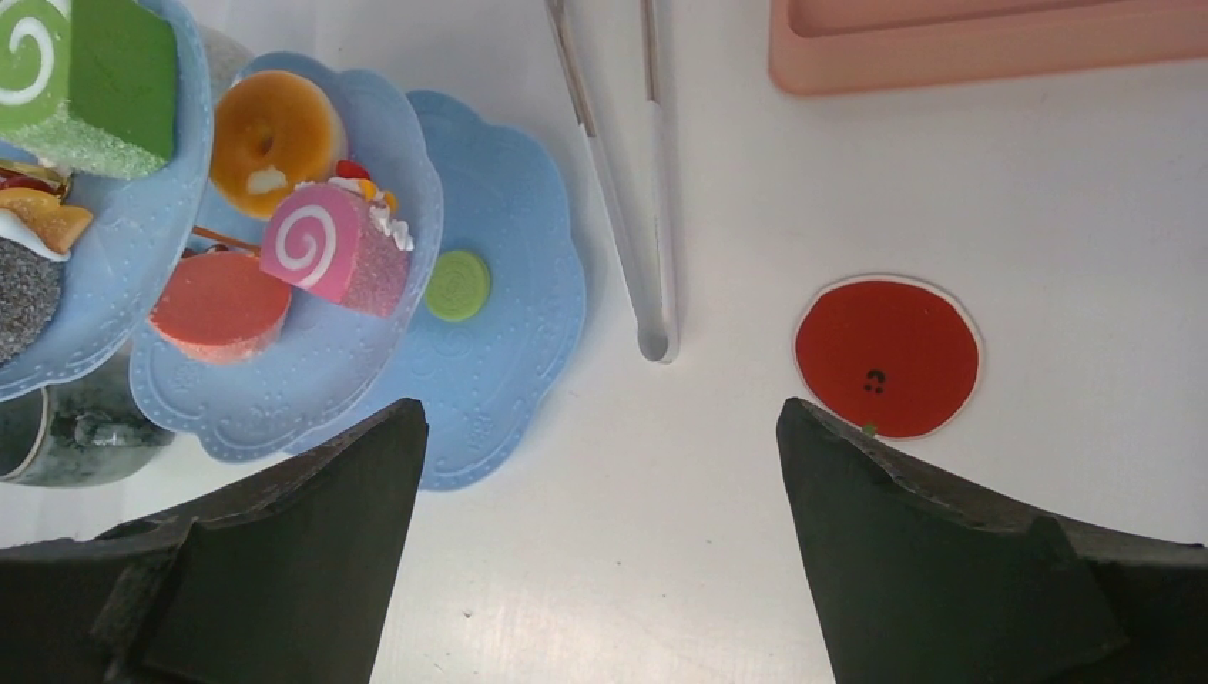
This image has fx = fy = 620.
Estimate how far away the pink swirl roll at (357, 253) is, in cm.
26.5
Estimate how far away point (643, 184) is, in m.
0.361
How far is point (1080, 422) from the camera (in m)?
0.278
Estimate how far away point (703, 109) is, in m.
0.354
